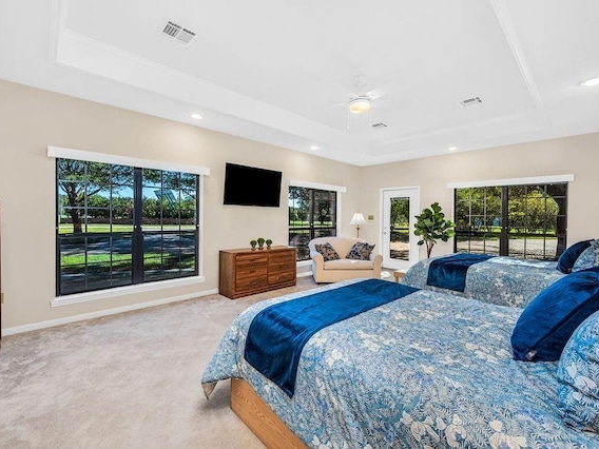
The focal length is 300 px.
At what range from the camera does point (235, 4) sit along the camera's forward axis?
2.29m

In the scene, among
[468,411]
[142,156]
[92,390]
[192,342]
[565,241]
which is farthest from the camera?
[565,241]

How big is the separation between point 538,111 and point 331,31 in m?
3.10

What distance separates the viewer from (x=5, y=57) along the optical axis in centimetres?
267

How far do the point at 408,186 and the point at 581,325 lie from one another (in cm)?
583

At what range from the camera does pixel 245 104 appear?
4055 millimetres

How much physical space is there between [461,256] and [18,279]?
5349 millimetres

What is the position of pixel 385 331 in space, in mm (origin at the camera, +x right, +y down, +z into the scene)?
(455, 567, 1573)

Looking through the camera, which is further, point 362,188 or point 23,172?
point 362,188

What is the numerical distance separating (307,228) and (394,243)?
2.20 meters

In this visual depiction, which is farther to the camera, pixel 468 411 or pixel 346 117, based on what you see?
pixel 346 117

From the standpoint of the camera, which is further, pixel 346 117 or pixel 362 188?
pixel 362 188

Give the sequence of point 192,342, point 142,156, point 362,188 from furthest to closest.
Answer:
point 362,188 > point 142,156 > point 192,342

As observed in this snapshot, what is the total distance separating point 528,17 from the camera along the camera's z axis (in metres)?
2.10

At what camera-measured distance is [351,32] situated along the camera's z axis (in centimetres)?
257

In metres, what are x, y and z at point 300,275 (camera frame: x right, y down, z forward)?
(0.01, 1.04, 6.03)

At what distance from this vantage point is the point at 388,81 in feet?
11.4

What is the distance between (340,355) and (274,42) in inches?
106

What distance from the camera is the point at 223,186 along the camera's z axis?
4.81m

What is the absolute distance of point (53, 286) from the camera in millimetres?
3375

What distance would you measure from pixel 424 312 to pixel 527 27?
224cm

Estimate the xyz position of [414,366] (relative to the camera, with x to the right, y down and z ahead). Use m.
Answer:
(0.47, 0.58, 1.21)

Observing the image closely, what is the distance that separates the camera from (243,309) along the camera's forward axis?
3992 millimetres
